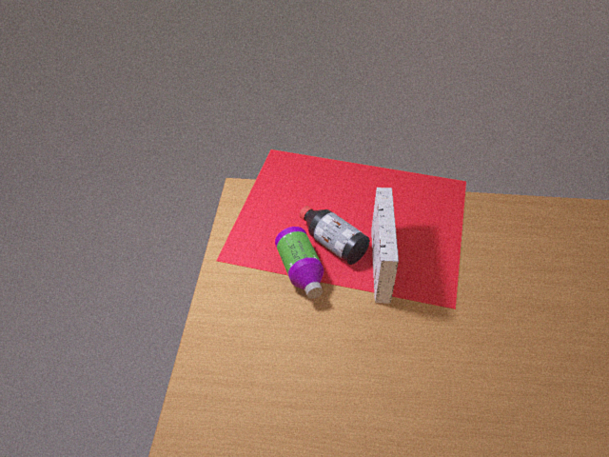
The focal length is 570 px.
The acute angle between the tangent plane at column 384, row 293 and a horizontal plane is 90°.
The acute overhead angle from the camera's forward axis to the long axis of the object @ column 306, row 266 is 19°.
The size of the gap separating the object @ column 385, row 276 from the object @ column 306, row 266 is 0.097 m.
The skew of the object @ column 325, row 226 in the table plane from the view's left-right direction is 46°.
